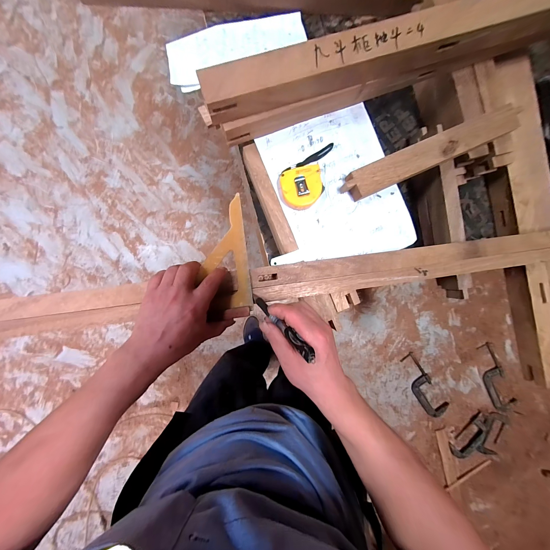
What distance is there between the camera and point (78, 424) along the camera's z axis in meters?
0.233

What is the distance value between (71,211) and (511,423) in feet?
8.083

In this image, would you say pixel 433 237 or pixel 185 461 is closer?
pixel 185 461

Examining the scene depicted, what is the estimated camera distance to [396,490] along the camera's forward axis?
0.815 ft

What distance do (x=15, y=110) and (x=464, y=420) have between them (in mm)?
2701

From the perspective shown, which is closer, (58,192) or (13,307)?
(13,307)

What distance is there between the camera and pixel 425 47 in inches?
13.26

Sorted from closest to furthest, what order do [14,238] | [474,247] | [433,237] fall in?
1. [474,247]
2. [433,237]
3. [14,238]

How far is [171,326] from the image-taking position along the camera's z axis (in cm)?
28.2

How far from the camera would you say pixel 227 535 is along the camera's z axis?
7.98 inches

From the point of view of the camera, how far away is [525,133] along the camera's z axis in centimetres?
48.1

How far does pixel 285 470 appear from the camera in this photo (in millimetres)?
295

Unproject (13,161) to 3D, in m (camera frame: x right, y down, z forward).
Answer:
(-1.267, -0.551, 1.129)

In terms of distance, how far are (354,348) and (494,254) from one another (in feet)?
3.058

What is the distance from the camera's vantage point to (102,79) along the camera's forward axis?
1.132 meters

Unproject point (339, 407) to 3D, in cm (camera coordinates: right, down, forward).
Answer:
(7.5, 15.4, 27.1)

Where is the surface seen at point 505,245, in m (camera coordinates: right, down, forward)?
(0.400, -0.051, 0.405)

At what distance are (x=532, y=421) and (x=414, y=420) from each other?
591 mm

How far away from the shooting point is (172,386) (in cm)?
118.6

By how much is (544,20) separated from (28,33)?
1899mm

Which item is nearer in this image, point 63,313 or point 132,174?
point 63,313

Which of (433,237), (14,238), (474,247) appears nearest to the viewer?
(474,247)

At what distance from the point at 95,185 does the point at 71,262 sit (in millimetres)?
401
